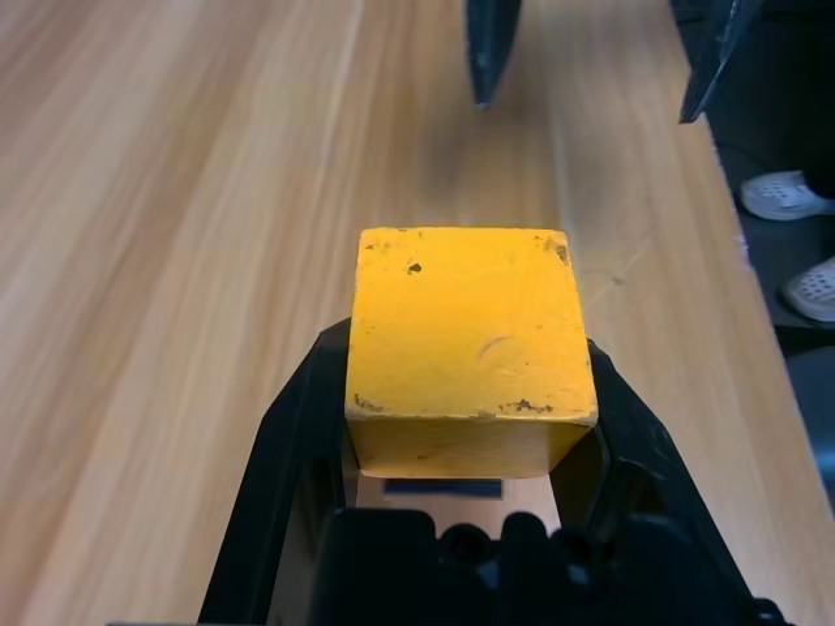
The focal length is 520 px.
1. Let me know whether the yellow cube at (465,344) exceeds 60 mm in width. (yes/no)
no
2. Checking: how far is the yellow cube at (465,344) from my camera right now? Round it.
around 3 in
